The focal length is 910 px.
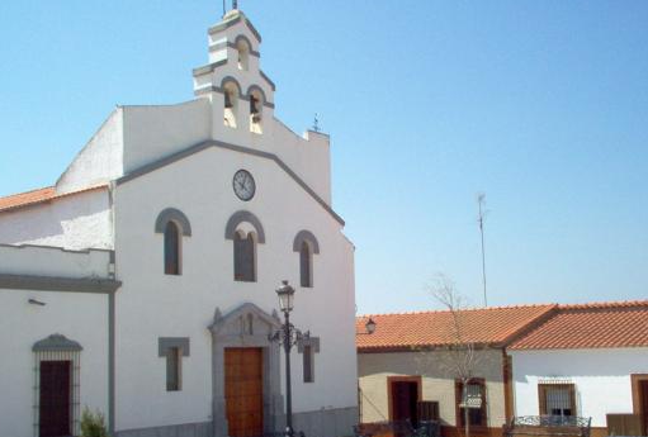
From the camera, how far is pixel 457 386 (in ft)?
93.2

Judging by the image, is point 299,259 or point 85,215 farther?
point 299,259

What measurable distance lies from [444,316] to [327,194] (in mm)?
7019

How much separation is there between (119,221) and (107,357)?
3.29 m

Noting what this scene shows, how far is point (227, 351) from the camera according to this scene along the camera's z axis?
24.8 meters

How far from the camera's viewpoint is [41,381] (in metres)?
20.4

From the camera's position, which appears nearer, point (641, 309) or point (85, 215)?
point (85, 215)

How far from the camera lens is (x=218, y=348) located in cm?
2418

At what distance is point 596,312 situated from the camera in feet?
94.0

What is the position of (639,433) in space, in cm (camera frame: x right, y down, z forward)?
(852, 582, 2442)

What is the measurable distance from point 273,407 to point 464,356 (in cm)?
612

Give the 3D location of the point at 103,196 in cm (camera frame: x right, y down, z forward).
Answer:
(-542, -53, 2245)

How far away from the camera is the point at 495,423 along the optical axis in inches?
1076

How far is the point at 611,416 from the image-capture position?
24773mm

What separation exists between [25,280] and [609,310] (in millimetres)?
17622

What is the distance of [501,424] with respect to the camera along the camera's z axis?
27154 millimetres

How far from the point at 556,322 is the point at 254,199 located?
1044cm

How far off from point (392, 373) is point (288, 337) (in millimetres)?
10095

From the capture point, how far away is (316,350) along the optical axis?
27263 millimetres

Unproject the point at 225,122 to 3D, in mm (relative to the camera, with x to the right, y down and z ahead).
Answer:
(-2787, -2718, 25685)
